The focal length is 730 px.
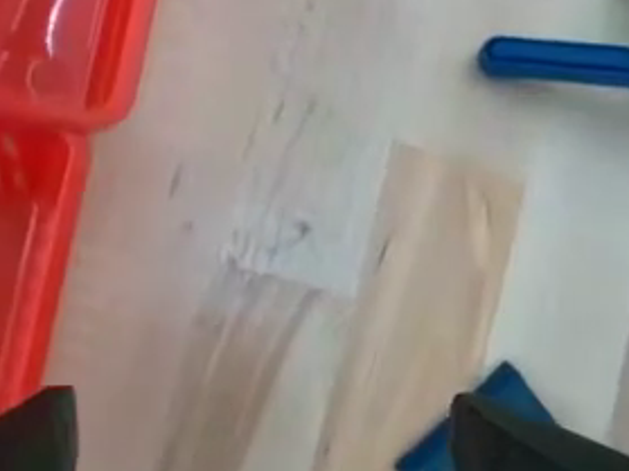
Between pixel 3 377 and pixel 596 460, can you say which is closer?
pixel 596 460

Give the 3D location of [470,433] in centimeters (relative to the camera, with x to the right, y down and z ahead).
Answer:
(2.1, 2.8, 10.4)

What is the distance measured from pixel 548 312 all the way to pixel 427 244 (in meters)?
0.045

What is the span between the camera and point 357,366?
22.9 centimetres

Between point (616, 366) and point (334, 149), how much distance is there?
0.115m

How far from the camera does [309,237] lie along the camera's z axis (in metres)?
0.229

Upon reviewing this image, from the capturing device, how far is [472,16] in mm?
249

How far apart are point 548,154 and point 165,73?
0.410ft

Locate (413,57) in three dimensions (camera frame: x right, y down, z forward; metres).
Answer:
(0.030, -0.056, 0.243)

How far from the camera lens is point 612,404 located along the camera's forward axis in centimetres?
24.7

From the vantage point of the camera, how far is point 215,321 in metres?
0.219

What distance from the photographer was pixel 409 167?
0.784 ft

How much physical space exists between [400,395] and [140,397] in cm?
8.0

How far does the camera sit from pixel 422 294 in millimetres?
236

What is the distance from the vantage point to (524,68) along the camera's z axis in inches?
9.53

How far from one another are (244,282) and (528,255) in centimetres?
9.2

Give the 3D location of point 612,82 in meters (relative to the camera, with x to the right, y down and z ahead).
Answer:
(0.089, -0.046, 0.243)

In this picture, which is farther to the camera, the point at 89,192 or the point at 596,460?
the point at 89,192

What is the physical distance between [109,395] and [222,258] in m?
0.053

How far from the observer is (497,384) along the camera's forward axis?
0.237 metres
